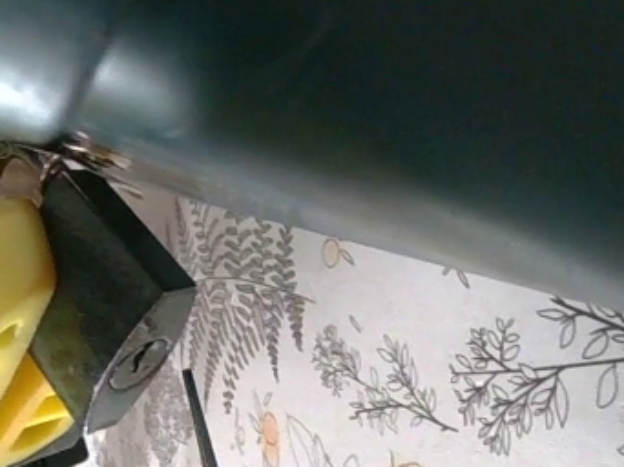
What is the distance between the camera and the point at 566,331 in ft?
0.403

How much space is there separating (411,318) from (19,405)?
0.277 feet

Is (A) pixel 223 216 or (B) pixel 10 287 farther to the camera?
(A) pixel 223 216

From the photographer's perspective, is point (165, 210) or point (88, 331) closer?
point (88, 331)

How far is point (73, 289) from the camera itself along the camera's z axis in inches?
4.10

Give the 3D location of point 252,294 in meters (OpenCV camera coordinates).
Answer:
(-0.020, 0.020, 0.236)

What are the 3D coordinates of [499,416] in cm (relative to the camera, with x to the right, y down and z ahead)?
(3.5, 3.4, 13.6)

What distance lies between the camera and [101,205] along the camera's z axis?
0.103 metres

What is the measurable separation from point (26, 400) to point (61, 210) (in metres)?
0.043

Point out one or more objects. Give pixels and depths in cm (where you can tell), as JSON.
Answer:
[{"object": "key", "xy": [208, 462]}, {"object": "padlock", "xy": [103, 309], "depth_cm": 10.2}]

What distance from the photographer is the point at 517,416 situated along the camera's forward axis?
132mm

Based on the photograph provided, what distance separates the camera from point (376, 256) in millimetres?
172

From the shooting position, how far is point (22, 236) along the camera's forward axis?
10.4 centimetres

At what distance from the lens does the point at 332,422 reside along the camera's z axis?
189mm

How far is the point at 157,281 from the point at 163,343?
14 millimetres

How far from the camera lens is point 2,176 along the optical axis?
11.3cm

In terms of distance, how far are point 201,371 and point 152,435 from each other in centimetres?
8.4

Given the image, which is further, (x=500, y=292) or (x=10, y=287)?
(x=500, y=292)
